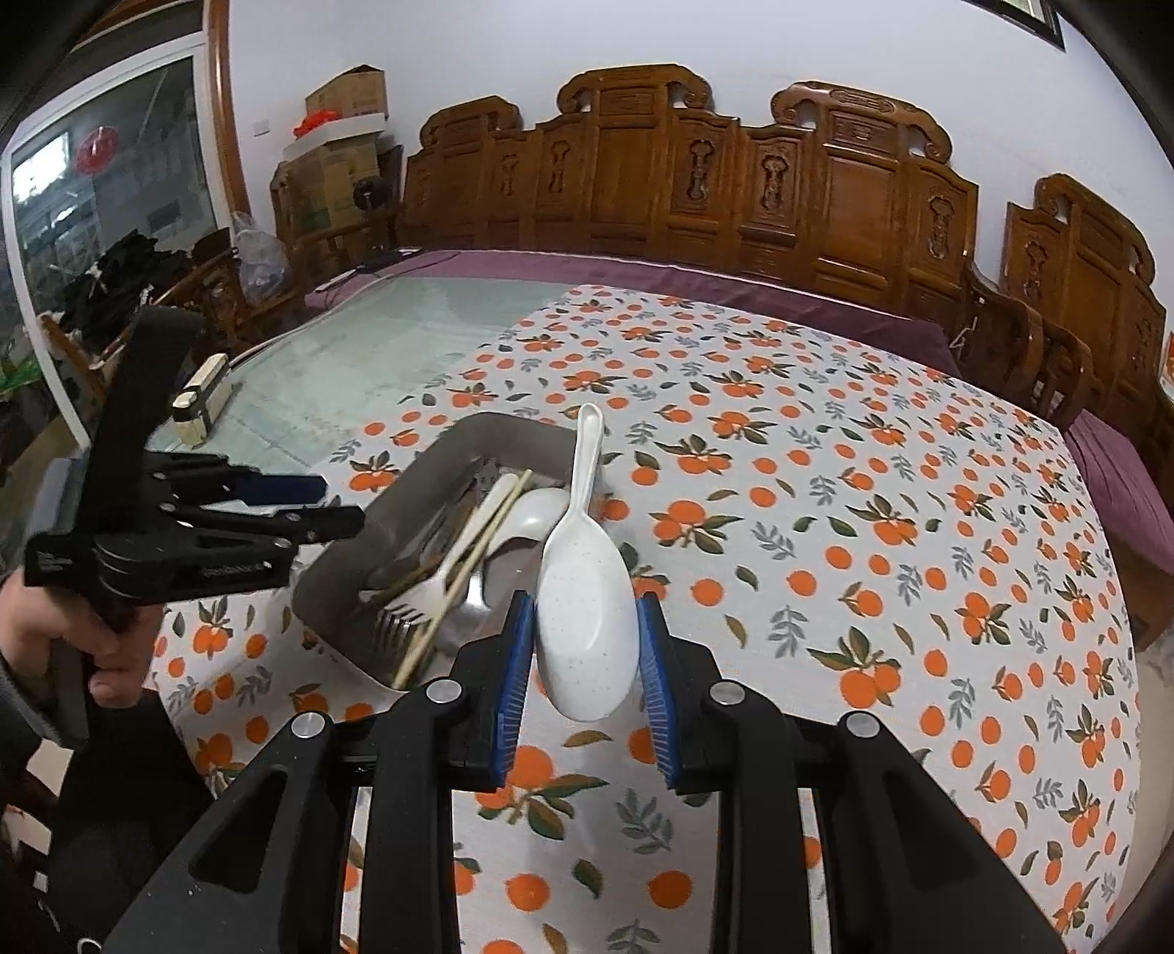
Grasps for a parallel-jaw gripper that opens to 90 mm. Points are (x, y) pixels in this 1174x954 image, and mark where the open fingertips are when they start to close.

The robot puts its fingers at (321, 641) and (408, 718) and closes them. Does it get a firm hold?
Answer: No

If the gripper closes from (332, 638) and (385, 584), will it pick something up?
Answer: No

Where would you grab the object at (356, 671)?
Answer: [[347, 693], [373, 660]]

